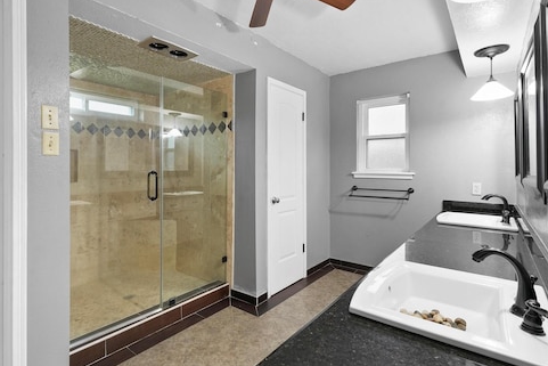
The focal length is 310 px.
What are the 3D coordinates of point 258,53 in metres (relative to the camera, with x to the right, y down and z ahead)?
(-0.16, -1.19, 2.77)

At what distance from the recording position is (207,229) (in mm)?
3260

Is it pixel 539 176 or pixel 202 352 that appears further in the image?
pixel 202 352

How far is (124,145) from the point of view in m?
2.76

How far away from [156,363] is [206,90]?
7.95 ft

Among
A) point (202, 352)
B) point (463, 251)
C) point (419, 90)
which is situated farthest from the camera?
point (419, 90)

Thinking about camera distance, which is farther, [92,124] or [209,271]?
[209,271]

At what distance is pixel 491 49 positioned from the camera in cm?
249

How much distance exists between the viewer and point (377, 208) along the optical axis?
3.72m

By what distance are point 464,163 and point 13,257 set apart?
3.64 metres

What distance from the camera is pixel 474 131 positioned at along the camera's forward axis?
3191 mm

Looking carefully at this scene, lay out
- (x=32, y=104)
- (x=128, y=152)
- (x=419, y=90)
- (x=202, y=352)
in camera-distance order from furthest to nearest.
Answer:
(x=419, y=90) > (x=128, y=152) > (x=202, y=352) > (x=32, y=104)

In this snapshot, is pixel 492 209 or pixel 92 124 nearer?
pixel 92 124

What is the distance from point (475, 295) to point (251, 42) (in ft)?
7.83

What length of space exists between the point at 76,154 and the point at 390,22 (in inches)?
112

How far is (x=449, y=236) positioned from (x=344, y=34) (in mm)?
1887

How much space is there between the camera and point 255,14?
1.86 meters

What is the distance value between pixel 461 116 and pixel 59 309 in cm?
364

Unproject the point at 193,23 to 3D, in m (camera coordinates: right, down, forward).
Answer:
(-0.58, -1.14, 2.11)

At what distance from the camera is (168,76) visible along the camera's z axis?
2993 millimetres

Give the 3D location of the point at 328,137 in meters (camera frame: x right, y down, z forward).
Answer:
(0.68, -0.60, 4.03)

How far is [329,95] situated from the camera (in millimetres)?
4038

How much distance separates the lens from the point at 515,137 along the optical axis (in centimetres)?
275
